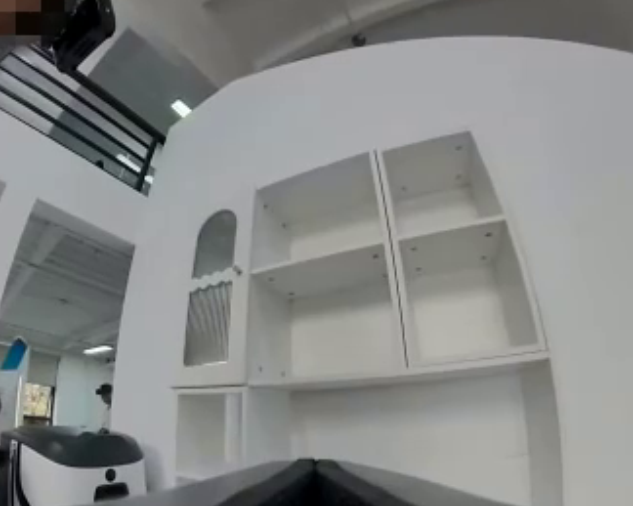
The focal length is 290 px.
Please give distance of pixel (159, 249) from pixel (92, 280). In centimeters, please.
171.1 cm.
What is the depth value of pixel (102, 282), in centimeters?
278.2 cm.
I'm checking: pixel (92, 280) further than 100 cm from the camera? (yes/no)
Yes.
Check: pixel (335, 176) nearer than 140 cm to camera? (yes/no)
Yes.
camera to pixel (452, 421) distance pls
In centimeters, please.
67.0 cm.
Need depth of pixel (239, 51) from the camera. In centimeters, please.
442.1 cm.
